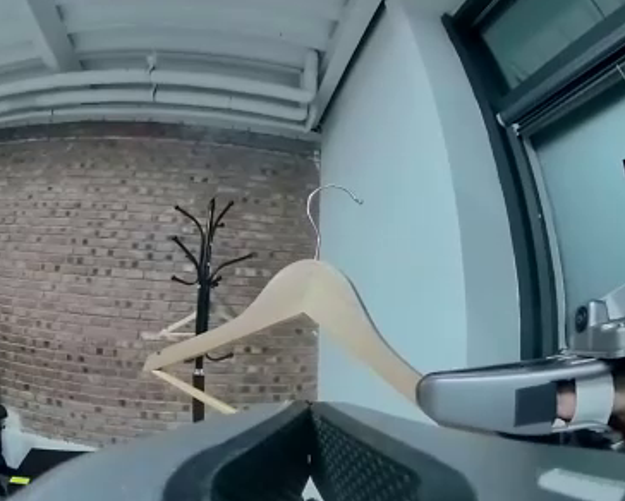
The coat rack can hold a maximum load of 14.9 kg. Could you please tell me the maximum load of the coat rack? The coat rack can hold a maximum load of 14.9 kg.
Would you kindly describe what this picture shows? The picture shows a light wooden clothes hanger up close beside a gripper, with a black coat rack, a brick wall, white pipes and a dark-framed window behind it.
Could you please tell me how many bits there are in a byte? Eight bits
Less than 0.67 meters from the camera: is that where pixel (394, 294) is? no
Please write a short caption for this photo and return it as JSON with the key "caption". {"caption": "A pale wooden hanger held up in a room with exposed pipes"}
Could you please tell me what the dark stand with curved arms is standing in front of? The dark stand is in front of a brick wall.
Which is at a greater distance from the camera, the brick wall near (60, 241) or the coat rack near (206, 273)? Of the brick wall near (60, 241) and the coat rack near (206, 273), the one farther from the camera is the brick wall.
